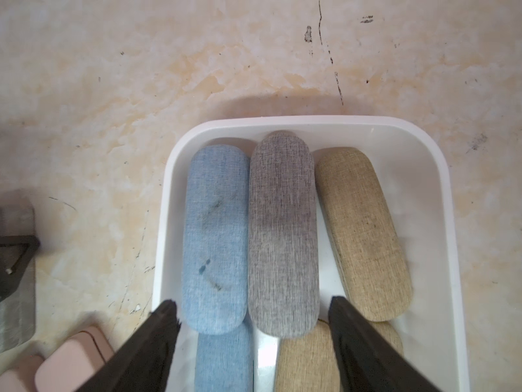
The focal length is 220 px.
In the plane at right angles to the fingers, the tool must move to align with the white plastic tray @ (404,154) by 15 centimeters right and 2 centimeters up.
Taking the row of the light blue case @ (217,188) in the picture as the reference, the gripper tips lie below it.
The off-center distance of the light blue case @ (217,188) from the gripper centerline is 3 centimeters left.
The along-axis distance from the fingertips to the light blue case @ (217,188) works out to 12 centimeters.
